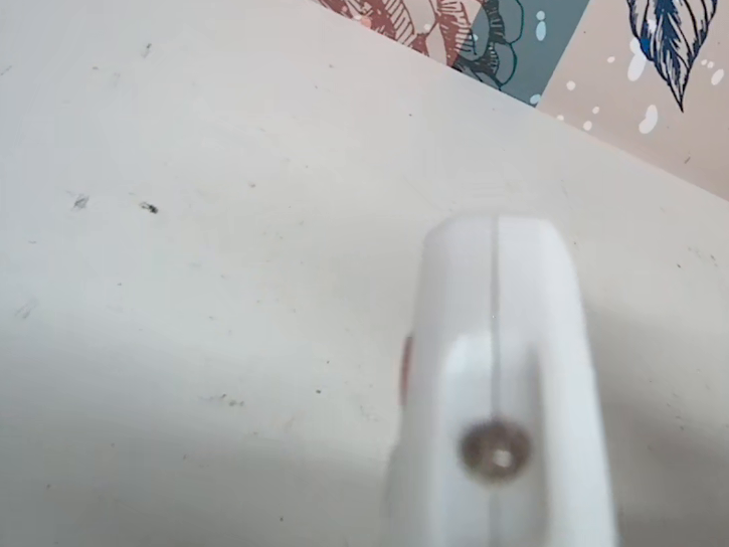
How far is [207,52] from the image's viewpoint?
38.3 centimetres

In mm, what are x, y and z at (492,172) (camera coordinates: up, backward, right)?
(63, -437, 85)

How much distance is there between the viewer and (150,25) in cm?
37.7

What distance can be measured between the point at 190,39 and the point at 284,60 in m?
0.06

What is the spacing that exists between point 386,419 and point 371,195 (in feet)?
0.42

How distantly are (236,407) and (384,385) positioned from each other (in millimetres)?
59

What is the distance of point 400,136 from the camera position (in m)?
0.41

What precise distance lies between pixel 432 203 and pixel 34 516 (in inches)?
9.17

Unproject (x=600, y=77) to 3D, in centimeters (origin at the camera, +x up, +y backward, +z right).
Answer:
(16.6, -57.6, 21.5)

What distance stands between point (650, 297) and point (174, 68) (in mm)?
303

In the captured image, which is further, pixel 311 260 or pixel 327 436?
pixel 311 260

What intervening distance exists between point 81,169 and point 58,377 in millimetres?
92

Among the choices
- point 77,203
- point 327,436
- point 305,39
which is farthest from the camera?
point 305,39

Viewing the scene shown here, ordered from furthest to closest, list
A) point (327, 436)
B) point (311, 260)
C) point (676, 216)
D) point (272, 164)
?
1. point (676, 216)
2. point (272, 164)
3. point (311, 260)
4. point (327, 436)

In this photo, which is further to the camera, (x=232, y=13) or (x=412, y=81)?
(x=412, y=81)

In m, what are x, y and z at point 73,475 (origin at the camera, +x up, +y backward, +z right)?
(-0.048, -0.213, -0.075)

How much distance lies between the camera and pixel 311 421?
253 mm

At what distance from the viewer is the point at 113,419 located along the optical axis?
0.746 feet

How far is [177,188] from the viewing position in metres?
0.30

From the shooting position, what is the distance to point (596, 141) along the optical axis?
564 mm

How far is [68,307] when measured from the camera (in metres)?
0.25

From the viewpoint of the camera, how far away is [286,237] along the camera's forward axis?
31.1 cm

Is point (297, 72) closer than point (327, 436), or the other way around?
point (327, 436)
